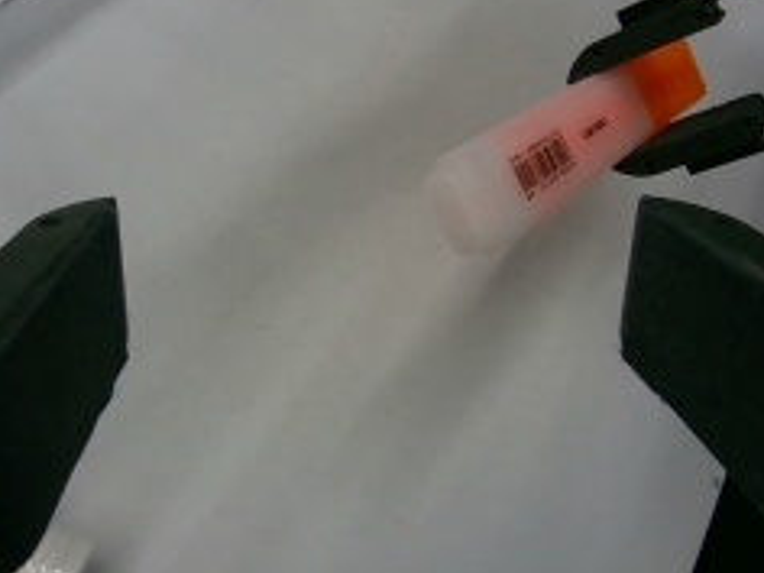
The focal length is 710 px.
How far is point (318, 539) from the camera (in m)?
0.19
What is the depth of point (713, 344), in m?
0.08
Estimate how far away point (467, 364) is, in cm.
21.9
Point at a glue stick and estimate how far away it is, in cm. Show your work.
Pixel: (509, 179)
Opposite edges: (545, 102), (591, 184)
Apparent size = √((591 - 545)² + (184 - 102)²) = 94 px
Physical size ≈ 2.3 cm
Depth = focal length × physical size / apparent size = 710 × 2.3 / 94 = 17.4 cm
